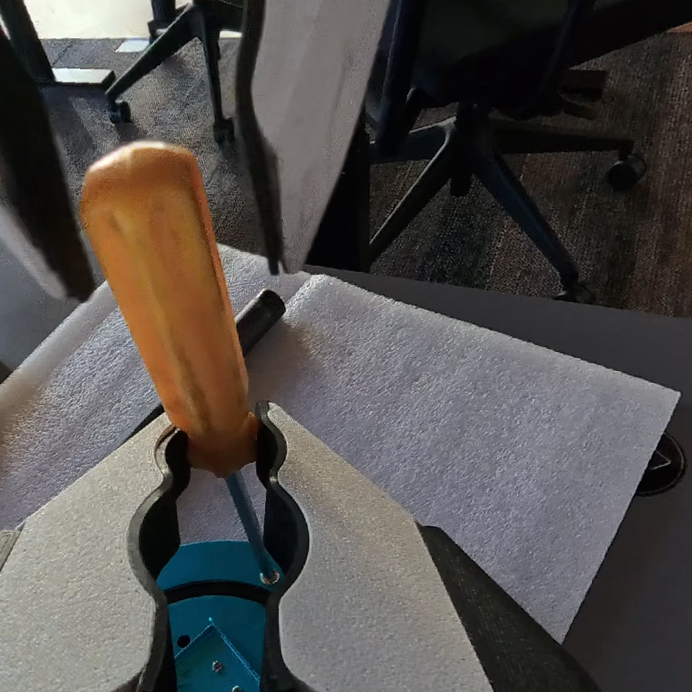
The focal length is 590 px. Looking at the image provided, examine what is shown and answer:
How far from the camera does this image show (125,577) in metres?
0.076

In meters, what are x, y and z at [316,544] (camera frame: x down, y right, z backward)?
(0.031, -0.005, -0.088)

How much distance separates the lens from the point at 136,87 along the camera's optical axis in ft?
6.619

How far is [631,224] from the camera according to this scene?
1.412m

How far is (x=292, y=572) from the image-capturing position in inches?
3.56

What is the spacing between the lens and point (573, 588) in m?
0.213

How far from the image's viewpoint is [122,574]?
0.251 ft

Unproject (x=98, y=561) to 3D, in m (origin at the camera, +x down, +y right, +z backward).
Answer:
(0.032, -0.037, -0.079)

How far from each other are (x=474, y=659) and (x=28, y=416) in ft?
0.885

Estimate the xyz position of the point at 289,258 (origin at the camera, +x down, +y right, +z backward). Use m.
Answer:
(-0.011, -0.009, -0.087)

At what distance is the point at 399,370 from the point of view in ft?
0.923

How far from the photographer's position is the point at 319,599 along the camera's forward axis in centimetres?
7.8

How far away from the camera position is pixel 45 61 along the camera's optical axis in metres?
2.041
